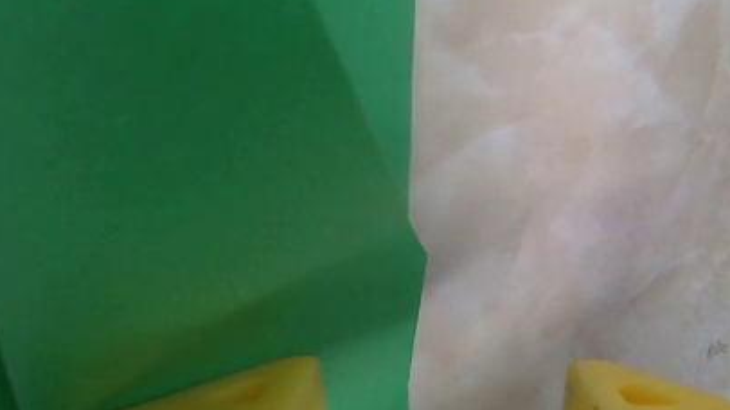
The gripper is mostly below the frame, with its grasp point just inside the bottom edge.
in the cam frame, jaws up or down toward the paper at column 171, row 177
Up.
Give me the depth of the paper at column 171, row 177. Report lengths in centimeters. Roughly is fine.
Approximately 7 centimetres.
How far must the arm move sideways so the gripper is aligned with the paper at column 171, row 177? Report lengths in centimeters. Roughly is fine.
Left by 3 centimetres.
